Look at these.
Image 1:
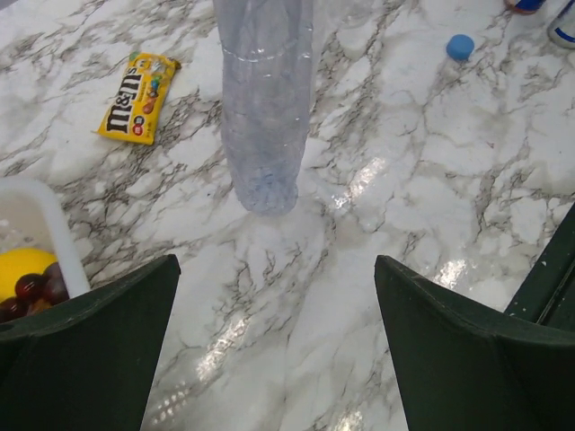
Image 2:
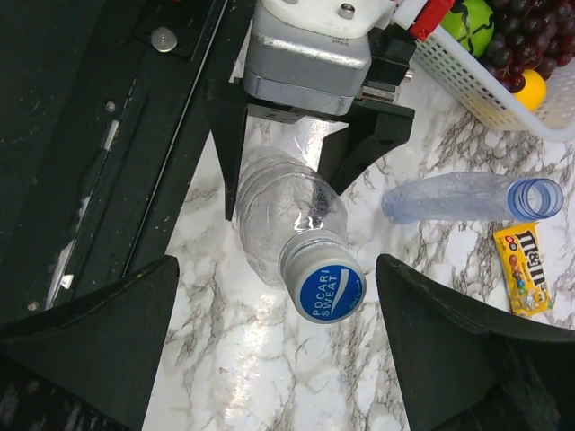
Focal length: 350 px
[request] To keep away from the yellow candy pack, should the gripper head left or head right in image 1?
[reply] Right.
